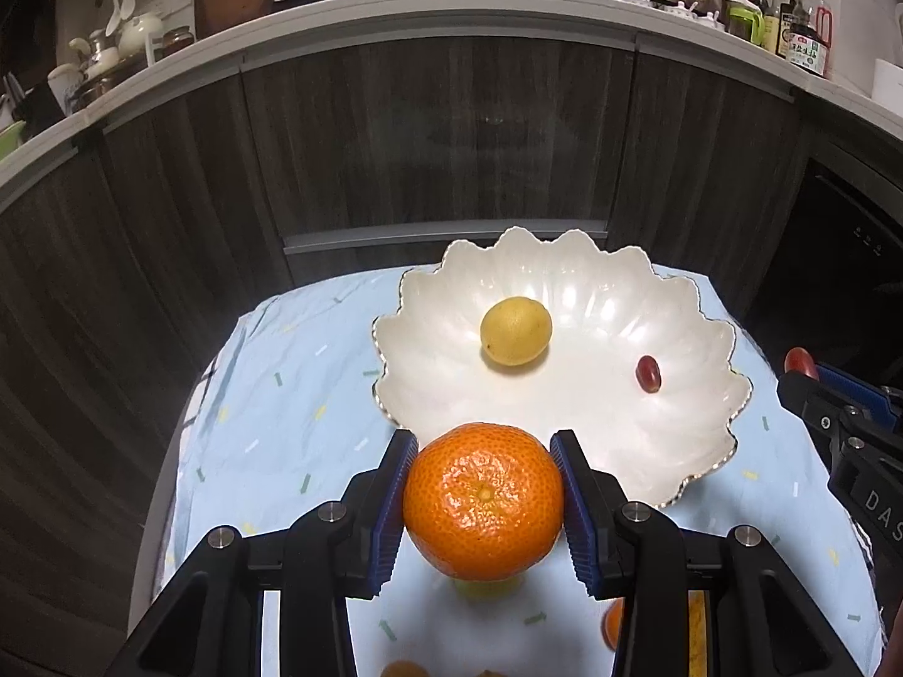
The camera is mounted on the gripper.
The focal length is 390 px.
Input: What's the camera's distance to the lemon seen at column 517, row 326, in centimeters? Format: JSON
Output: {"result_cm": 29.6}
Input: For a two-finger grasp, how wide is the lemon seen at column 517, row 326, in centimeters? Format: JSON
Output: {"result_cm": 5.7}
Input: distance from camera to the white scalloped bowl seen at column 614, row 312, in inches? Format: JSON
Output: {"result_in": 14.0}
